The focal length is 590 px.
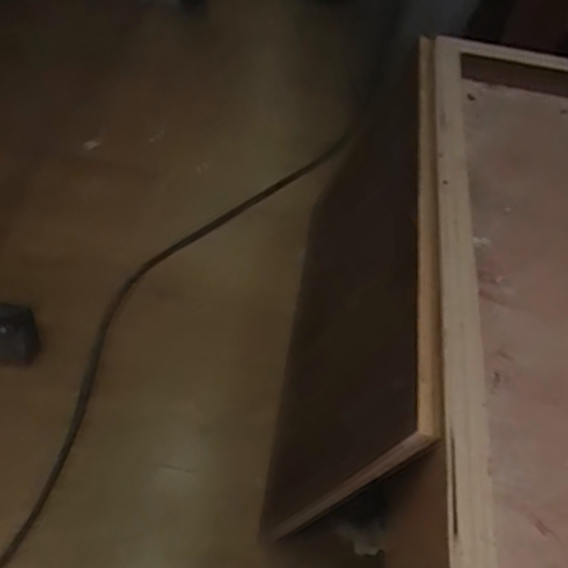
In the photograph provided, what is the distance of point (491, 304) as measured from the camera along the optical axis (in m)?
0.593

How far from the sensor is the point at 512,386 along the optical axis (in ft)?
1.744

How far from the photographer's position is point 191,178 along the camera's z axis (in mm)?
1249

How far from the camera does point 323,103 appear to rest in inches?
57.24

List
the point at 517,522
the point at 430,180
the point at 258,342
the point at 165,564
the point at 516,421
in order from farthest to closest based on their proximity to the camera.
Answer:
the point at 258,342, the point at 165,564, the point at 430,180, the point at 516,421, the point at 517,522

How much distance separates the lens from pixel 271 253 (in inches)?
41.49

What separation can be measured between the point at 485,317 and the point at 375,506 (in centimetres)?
32.8

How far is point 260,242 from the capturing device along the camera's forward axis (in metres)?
1.065

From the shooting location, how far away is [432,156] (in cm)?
65.9

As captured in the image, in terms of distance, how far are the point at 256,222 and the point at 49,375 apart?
1.474 feet

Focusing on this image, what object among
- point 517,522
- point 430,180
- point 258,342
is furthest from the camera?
point 258,342

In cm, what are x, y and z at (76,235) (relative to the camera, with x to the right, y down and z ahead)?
(-38.1, -8.9, 107.5)

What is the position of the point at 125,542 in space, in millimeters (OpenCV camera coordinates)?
(-201, 328, 744)

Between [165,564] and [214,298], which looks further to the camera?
[214,298]

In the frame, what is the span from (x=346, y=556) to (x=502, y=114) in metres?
0.619

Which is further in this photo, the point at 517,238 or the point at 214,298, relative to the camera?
the point at 214,298

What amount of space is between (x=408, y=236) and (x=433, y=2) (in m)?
0.582

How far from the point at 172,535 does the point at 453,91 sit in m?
0.667

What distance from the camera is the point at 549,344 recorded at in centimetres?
56.3

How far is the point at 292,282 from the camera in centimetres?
102.4

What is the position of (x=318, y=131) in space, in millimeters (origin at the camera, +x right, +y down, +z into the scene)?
(89, -390, 1501)

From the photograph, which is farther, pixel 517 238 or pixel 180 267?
pixel 180 267

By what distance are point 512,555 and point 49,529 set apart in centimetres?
55.4
